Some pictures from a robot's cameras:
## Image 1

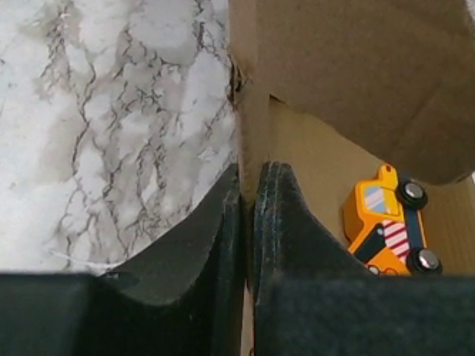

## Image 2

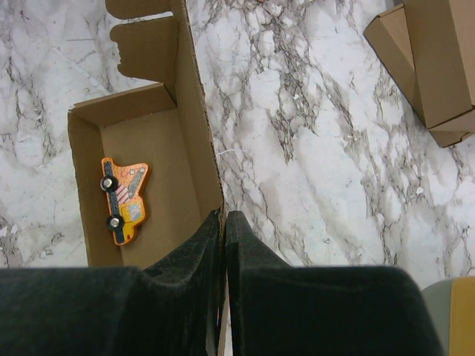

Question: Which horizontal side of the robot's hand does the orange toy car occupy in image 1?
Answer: right

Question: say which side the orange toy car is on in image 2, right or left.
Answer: left

